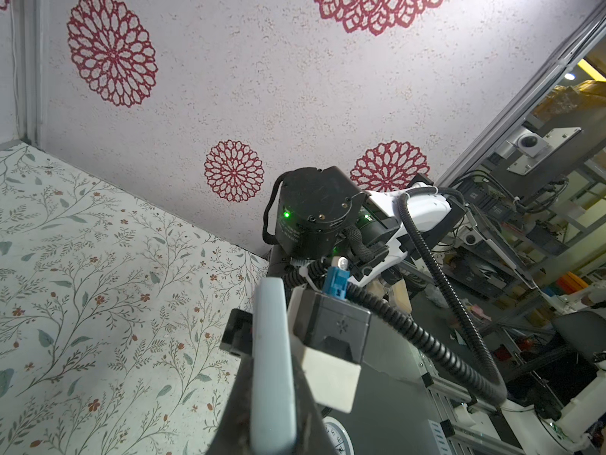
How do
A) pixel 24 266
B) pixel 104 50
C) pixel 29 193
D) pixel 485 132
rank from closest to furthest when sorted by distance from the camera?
pixel 24 266, pixel 29 193, pixel 104 50, pixel 485 132

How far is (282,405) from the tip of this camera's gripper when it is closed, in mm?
32

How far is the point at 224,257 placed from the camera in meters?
0.67

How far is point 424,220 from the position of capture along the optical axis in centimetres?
41.0

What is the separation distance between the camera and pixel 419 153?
0.68 metres

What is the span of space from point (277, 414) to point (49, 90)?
0.89 meters

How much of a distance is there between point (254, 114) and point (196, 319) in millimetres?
465

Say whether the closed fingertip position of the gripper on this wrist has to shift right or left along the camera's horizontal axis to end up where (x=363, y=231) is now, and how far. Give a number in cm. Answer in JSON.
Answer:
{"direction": "right", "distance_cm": 7.6}

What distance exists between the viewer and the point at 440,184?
2.346 feet

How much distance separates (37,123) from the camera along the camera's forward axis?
1.929ft

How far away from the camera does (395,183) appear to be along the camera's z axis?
72.1 centimetres

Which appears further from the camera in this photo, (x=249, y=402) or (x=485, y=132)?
(x=485, y=132)

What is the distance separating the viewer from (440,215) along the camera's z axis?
0.43 metres

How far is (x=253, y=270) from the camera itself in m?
0.70

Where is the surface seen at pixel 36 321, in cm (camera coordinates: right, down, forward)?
(-41.1, 13.7, 34.4)

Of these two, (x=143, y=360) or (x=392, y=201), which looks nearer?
(x=392, y=201)

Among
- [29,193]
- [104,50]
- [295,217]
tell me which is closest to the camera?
[295,217]

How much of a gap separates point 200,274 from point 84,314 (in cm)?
23.4

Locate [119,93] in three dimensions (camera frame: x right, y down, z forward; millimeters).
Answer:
(-456, -313, 577)

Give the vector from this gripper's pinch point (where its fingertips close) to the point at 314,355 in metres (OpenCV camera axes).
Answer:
(0.018, 0.005, 0.026)

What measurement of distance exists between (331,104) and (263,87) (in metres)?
0.17

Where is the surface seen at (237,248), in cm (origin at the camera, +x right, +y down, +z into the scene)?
(-19.5, 5.7, 72.5)

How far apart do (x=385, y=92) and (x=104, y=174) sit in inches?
30.70

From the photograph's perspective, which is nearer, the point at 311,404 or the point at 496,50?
the point at 311,404

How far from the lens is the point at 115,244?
1.672ft

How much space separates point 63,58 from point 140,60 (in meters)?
0.19

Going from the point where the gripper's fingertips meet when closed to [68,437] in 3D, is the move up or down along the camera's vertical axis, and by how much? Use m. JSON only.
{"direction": "down", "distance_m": 0.201}
